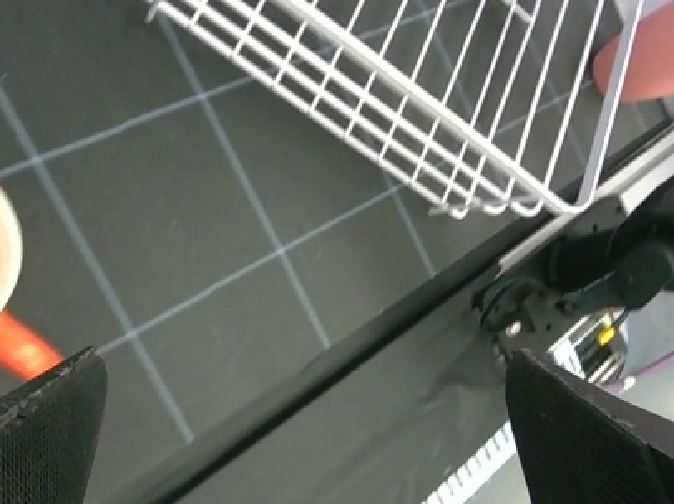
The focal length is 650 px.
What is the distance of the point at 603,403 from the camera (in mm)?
110

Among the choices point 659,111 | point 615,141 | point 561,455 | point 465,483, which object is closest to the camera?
point 561,455

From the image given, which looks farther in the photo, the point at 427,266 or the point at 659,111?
the point at 659,111

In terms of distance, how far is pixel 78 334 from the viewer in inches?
13.72

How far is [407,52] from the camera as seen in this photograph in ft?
1.646

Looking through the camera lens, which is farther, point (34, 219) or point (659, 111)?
point (659, 111)

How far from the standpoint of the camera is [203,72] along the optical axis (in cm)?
41.3

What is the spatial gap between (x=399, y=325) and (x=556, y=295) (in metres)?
0.140

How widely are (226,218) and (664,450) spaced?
0.339 m

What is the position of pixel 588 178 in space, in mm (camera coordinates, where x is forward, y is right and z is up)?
(405, 154, 45)

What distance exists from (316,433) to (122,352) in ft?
0.434

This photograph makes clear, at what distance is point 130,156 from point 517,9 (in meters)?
0.367

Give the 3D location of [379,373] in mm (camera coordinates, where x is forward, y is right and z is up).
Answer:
(440, 29, -83)

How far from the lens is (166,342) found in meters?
0.372

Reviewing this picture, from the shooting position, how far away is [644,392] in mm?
577

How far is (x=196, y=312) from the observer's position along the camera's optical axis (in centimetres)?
38.4

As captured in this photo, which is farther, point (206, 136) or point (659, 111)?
point (659, 111)

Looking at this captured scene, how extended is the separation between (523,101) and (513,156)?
5.3 centimetres

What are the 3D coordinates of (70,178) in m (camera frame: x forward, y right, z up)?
(0.360, -0.148, 0.041)

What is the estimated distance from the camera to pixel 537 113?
1.858ft

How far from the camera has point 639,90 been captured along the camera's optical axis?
596mm

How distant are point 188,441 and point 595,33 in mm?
524

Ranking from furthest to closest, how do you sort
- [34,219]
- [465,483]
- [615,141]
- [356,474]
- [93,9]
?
[615,141] → [465,483] → [356,474] → [93,9] → [34,219]
